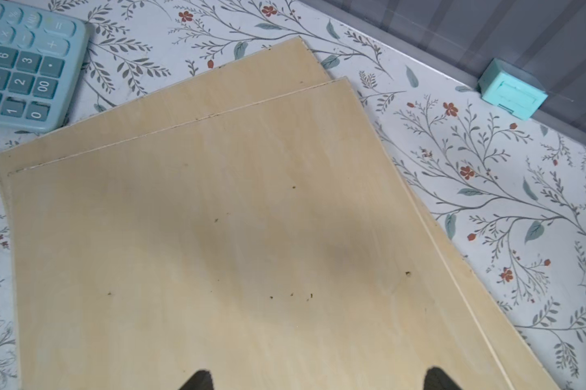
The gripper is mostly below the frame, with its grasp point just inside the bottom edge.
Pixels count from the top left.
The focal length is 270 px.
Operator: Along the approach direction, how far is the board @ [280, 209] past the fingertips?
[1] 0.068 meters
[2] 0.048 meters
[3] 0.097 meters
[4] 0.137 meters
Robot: [4]
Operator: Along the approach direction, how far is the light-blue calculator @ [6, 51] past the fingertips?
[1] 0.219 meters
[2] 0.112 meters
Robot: [1]
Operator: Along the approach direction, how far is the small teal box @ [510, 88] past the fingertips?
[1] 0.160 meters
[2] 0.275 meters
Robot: [2]
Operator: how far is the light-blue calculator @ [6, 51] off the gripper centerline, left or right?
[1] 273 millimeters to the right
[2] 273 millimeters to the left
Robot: [2]
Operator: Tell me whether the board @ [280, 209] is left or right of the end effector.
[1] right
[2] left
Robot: [2]
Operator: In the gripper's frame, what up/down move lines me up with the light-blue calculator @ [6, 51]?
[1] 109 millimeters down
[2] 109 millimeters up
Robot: [2]
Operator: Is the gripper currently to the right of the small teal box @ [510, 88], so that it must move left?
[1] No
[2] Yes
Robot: [1]
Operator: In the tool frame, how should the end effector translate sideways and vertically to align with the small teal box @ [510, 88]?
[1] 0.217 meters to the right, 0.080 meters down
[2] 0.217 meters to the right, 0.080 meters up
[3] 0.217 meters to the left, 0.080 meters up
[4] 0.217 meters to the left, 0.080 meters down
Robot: [2]
